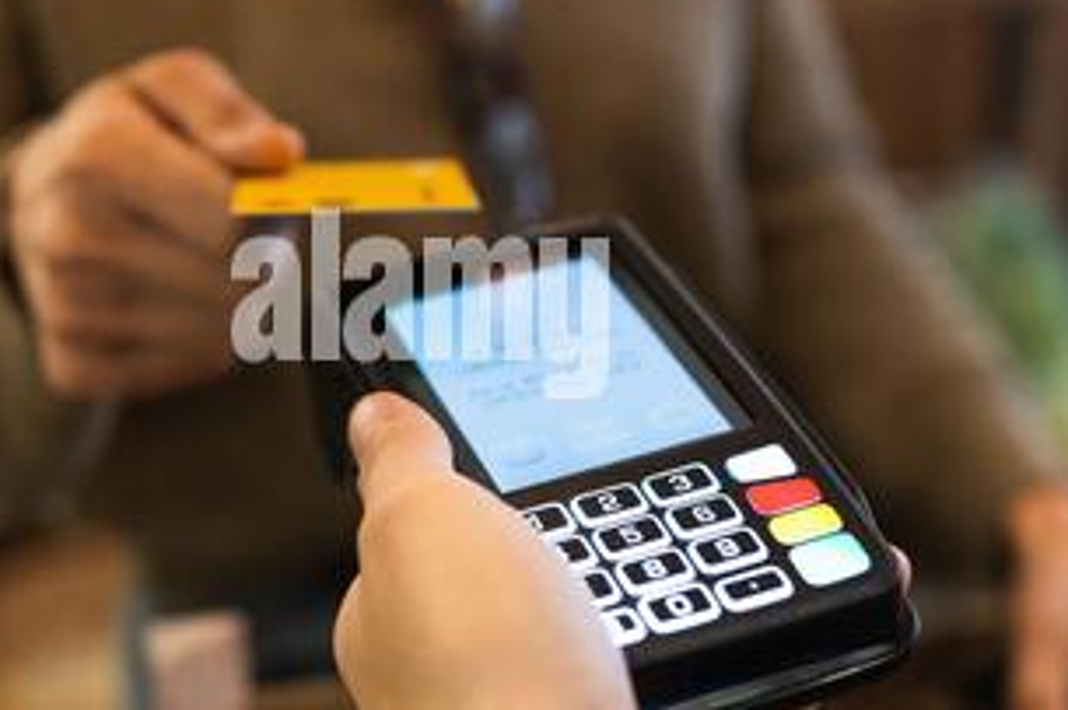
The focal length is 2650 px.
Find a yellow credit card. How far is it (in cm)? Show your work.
Pixel: (362, 190)
Edge pixels: (236, 194), (474, 187)
Apparent size = √((474 − 236)² + (194 − 187)²) = 238 px
Actual size ≈ 7.4 cm
Depth = focal length × actual size ÷ apparent size = 2650 × 7.4 ÷ 238 = 82.4 cm
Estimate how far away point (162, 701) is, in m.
1.015
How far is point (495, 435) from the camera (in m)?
0.765
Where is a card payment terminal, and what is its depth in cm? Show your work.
Pixel: (649, 470)
Edge pixels: (439, 267), (859, 680)
Apparent size = √((859 − 439)² + (680 − 267)²) = 589 px
Actual size ≈ 16.9 cm
Depth = focal length × actual size ÷ apparent size = 2650 × 16.9 ÷ 589 = 76.0 cm
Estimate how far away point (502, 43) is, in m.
1.041
